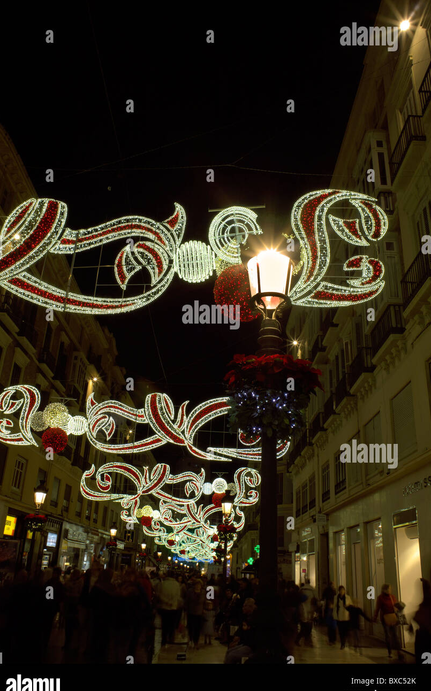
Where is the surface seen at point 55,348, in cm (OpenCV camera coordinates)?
(-910, 16, 2917)

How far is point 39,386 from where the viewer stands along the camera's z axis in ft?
85.6

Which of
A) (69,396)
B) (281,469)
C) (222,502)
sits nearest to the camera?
(222,502)

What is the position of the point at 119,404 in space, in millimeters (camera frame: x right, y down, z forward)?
(-2675, 1639, 14276)

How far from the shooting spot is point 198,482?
781 inches

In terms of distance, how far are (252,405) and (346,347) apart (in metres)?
16.4

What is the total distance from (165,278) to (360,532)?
514 inches

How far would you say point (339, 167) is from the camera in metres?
22.0

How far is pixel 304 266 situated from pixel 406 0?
486 inches

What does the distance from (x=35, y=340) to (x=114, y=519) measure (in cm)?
2774

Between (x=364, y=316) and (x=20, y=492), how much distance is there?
16.8m

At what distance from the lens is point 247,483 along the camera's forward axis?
18345 mm

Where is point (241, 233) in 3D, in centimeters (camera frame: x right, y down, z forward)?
(39, -166, 762)

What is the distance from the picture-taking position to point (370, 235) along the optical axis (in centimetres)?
759

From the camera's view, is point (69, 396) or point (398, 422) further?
point (69, 396)

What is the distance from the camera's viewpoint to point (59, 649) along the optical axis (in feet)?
32.9

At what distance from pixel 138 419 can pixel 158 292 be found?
676 centimetres

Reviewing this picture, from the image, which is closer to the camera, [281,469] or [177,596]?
[177,596]

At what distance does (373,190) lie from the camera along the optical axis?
52.1 ft

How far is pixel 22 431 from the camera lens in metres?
13.8

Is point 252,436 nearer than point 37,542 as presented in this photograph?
Yes

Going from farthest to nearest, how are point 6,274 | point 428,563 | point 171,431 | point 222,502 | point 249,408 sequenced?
point 222,502
point 171,431
point 428,563
point 6,274
point 249,408

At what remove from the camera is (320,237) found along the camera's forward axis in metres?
7.10
